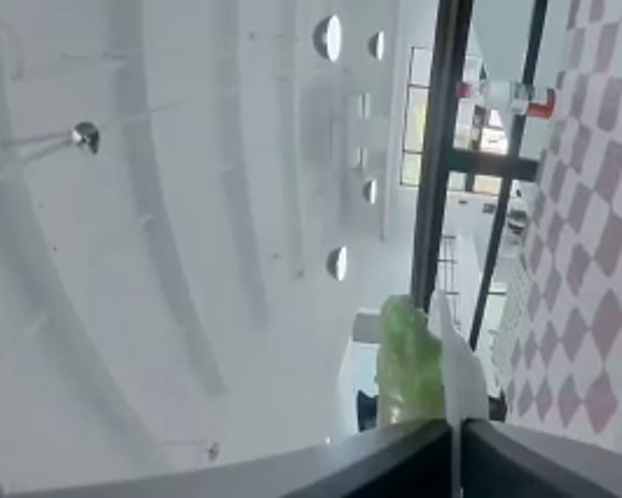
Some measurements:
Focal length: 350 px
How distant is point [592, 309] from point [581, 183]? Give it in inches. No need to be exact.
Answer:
9 in
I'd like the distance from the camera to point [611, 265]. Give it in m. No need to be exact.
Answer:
0.36 m
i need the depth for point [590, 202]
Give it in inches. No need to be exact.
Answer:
18 in
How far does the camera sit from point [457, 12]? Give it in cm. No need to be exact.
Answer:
70 cm
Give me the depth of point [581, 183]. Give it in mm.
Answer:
483 mm
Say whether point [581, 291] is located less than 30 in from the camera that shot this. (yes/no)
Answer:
yes
